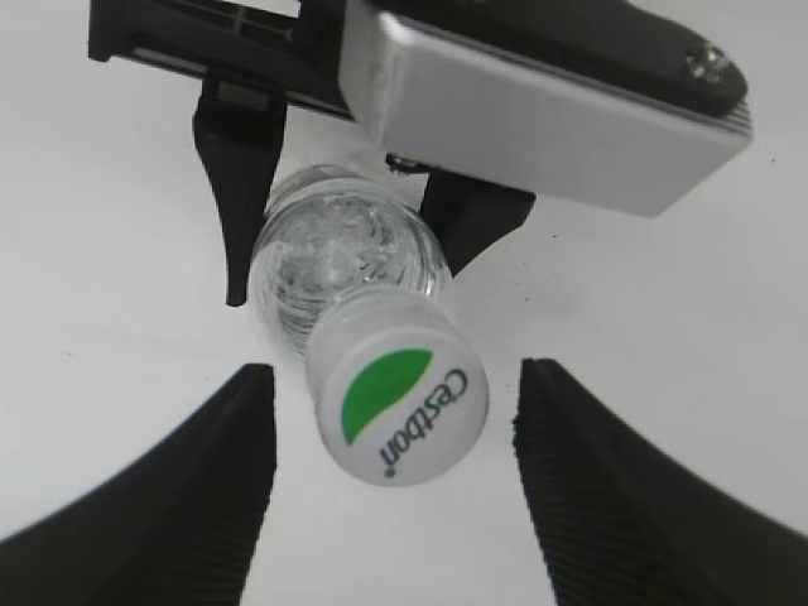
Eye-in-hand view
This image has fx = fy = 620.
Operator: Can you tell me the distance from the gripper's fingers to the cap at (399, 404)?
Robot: 0.5 centimetres
